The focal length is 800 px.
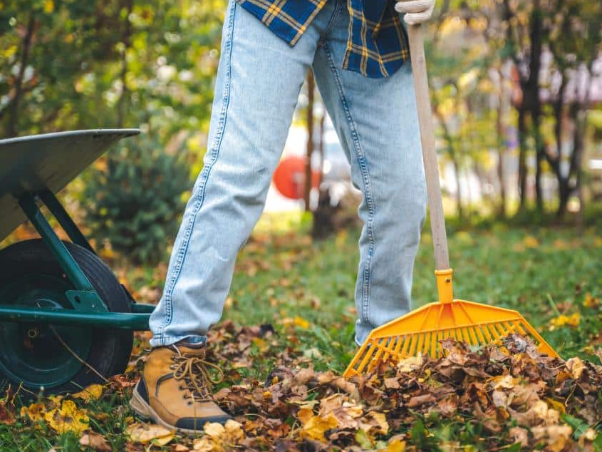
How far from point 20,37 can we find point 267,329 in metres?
2.52

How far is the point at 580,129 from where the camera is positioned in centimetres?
684

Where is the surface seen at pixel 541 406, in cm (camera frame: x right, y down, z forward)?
(50, 38, 165)

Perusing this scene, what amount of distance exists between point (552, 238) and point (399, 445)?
198 inches

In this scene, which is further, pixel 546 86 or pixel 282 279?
pixel 546 86

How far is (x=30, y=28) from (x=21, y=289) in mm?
2495

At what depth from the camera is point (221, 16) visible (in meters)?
7.12

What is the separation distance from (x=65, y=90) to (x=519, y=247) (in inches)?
128

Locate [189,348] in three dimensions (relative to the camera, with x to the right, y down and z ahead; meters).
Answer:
(-0.26, 0.29, 1.89)

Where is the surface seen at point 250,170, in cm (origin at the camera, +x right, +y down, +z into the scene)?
(-12, -13, 192)

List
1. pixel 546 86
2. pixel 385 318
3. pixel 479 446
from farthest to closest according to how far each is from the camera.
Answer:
1. pixel 546 86
2. pixel 385 318
3. pixel 479 446

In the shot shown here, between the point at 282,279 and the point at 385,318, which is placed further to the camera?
the point at 282,279

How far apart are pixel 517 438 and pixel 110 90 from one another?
4.96 metres

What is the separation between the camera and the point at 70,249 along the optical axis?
2.16m

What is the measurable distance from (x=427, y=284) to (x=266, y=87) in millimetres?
2599

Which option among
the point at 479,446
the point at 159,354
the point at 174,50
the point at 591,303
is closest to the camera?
the point at 479,446

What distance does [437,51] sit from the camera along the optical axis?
740 centimetres

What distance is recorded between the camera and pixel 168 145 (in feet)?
23.2

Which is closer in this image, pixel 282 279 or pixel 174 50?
pixel 282 279

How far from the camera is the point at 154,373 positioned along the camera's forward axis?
1878mm

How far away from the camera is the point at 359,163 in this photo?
7.17ft

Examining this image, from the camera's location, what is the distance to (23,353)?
2243mm

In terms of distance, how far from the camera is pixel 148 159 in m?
5.41
